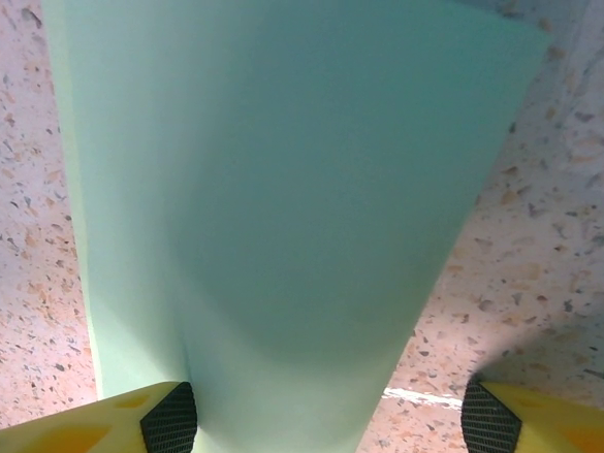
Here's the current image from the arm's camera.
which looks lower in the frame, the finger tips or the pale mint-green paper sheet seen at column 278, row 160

the finger tips

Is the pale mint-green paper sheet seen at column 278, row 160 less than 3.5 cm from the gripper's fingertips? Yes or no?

no

